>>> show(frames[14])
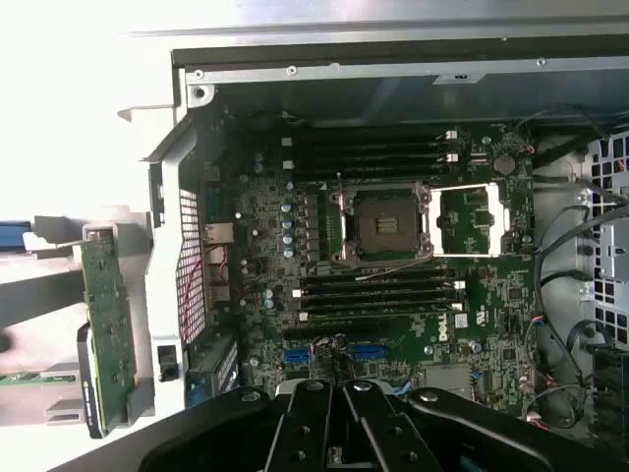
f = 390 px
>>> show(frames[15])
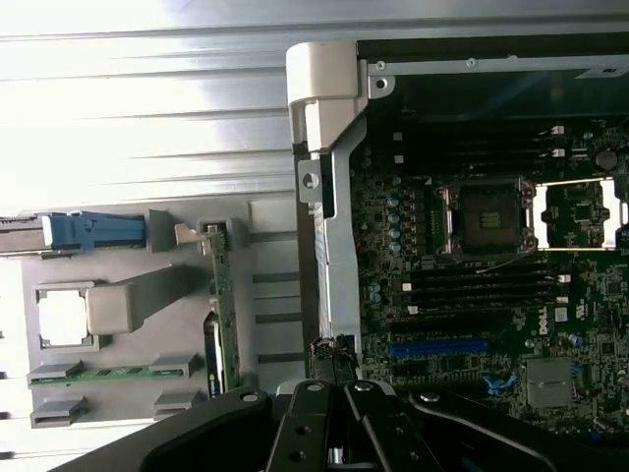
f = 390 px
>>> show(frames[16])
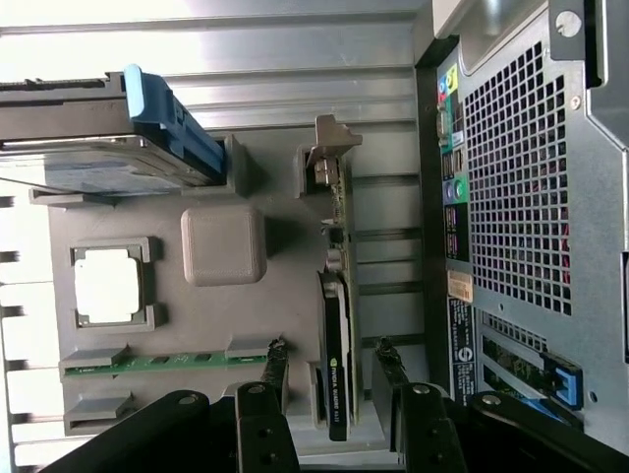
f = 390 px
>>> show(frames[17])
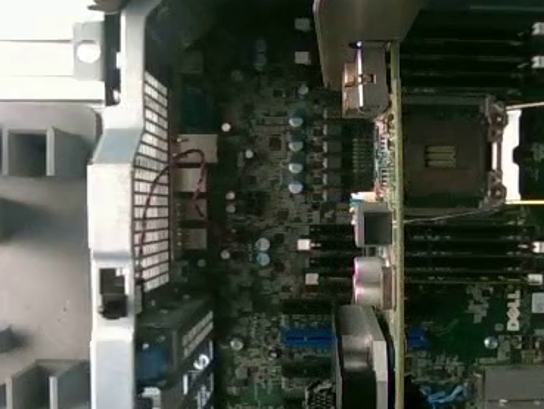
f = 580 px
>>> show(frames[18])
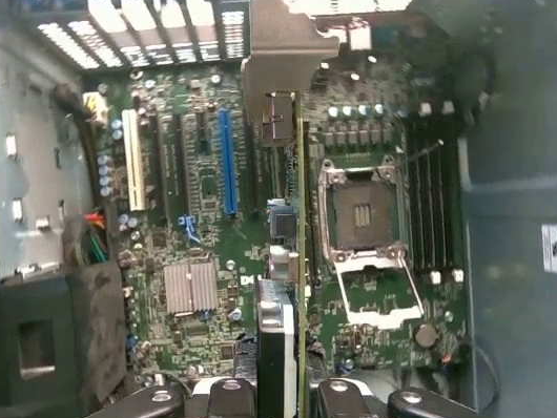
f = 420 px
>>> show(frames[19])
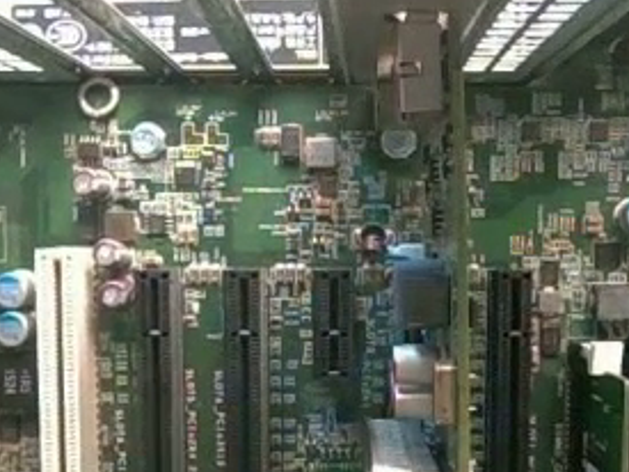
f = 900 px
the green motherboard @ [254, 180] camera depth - 214 millimetres.
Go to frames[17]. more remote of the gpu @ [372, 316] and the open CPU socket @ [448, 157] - The open CPU socket.
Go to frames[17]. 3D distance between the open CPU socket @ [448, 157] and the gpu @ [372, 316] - 241 millimetres.
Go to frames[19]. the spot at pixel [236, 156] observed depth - 214 millimetres.
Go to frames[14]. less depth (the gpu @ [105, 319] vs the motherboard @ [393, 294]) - The gpu.
